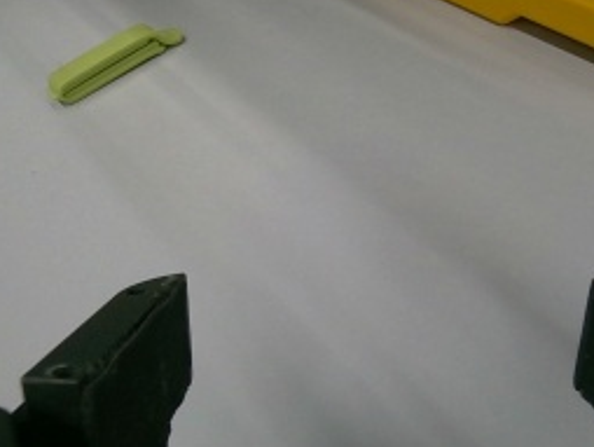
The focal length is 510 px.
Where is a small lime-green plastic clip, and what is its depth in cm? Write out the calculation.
Pixel: (139, 43)
Edges: (52, 92), (167, 28)
Apparent size = √((167 - 52)² + (92 - 28)²) = 132 px
Actual size ≈ 6.4 cm
Distance = focal length × actual size / apparent size = 510 × 6.4 / 132 = 24.7 cm
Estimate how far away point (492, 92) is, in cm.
20.9
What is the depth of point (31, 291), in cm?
17.6
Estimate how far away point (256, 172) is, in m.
0.197
